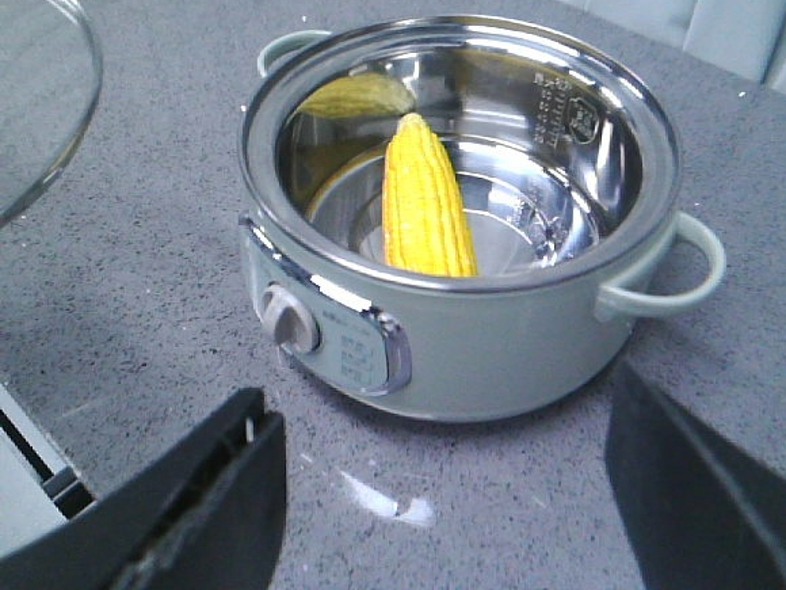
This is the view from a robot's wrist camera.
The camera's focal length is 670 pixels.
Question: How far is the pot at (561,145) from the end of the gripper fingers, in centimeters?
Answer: 35.4 cm, roughly.

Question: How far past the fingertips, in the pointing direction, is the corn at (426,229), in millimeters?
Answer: The corn at (426,229): 255 mm.

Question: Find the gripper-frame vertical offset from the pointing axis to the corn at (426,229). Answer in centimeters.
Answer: Shift 5.0 cm down.

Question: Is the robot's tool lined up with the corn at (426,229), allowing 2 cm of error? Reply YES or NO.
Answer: NO

